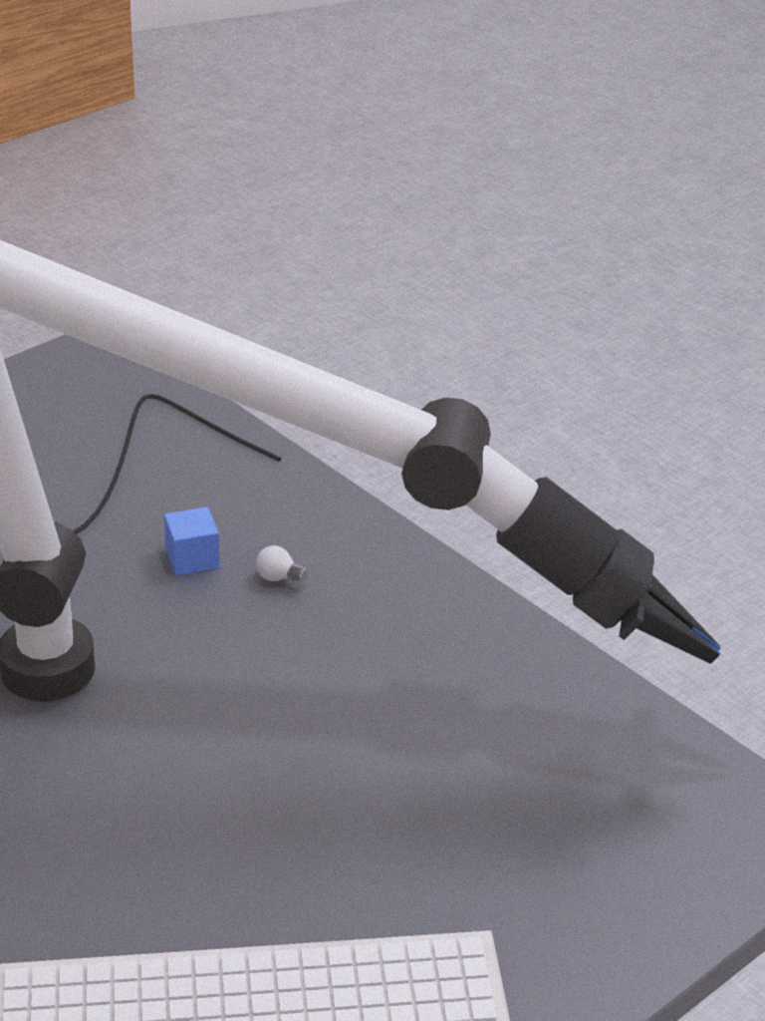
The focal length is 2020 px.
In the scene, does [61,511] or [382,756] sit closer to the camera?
[382,756]

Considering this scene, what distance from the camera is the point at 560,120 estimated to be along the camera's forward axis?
4422 millimetres

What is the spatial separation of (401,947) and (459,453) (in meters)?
0.361

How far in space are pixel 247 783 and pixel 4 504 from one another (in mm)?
291

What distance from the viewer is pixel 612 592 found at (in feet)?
5.013

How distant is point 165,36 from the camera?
4.722m

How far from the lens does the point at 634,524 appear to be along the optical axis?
10.621 ft

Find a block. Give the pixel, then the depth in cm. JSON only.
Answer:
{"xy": [191, 540], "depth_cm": 179.1}

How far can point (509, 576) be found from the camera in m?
3.120

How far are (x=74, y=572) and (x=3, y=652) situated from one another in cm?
9.9

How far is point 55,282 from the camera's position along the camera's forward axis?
146.1cm

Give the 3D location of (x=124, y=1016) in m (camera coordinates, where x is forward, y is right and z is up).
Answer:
(1.390, -0.178, -0.348)

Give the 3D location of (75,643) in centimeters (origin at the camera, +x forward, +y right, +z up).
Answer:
(167.7, -25.6, -11.1)

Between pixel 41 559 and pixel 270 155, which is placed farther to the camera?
pixel 270 155

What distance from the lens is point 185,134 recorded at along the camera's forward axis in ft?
14.157

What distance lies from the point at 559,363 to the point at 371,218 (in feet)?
2.048

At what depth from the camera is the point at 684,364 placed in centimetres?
363.0
